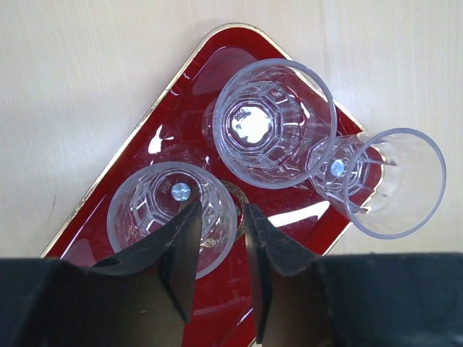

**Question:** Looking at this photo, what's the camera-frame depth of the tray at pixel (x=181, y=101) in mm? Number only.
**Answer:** 193

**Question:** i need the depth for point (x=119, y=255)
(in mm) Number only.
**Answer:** 82

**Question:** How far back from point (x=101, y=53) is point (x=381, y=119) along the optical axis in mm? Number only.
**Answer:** 40

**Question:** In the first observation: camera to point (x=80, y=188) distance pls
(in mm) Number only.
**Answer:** 196

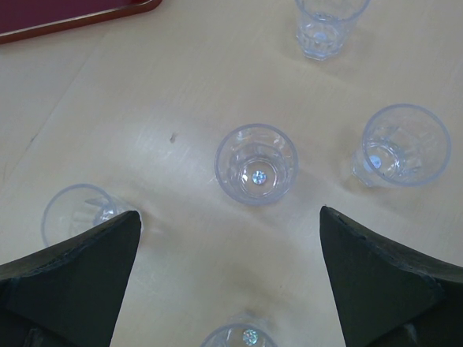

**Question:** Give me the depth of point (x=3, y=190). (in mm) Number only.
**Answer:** 335

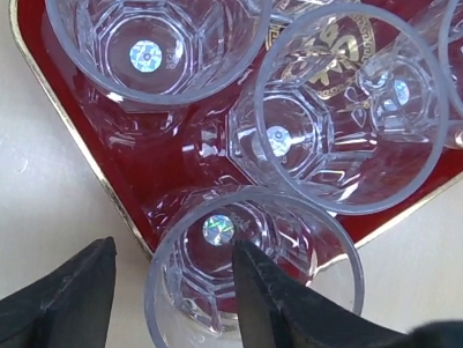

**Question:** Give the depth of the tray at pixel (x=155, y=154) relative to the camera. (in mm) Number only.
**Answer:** 189

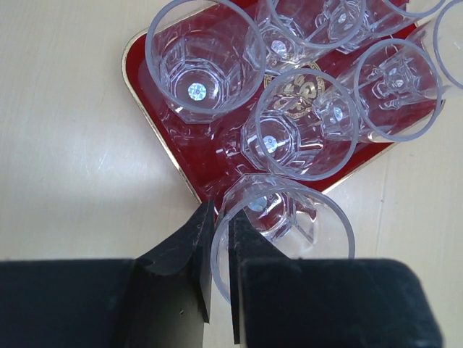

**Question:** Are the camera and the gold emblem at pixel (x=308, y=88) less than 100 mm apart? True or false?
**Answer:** False

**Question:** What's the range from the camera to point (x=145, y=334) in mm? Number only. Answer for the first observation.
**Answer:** 68

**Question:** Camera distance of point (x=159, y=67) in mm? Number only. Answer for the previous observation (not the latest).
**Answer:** 184

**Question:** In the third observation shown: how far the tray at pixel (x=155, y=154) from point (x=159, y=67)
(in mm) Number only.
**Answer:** 35

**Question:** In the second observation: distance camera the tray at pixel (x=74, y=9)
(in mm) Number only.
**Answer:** 366

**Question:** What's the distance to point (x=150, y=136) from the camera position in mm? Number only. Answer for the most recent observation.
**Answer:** 208

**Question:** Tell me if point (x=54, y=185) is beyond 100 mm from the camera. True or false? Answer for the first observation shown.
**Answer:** True

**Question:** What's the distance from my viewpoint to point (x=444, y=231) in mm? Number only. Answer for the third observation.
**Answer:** 228

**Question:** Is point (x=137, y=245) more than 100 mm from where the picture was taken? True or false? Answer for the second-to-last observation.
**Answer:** True

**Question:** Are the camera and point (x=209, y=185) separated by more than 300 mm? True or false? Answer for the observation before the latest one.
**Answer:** False

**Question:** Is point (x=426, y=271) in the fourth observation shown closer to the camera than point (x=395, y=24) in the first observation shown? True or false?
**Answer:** False

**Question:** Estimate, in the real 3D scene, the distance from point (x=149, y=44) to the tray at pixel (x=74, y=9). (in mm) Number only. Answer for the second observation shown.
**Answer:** 106

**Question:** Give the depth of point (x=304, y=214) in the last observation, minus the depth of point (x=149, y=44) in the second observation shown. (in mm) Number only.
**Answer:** -151

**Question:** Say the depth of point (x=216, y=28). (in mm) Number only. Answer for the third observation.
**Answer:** 184

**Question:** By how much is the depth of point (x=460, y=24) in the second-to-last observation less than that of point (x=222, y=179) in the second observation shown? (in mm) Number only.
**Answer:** 92

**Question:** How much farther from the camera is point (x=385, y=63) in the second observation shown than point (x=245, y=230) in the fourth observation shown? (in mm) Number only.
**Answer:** 211

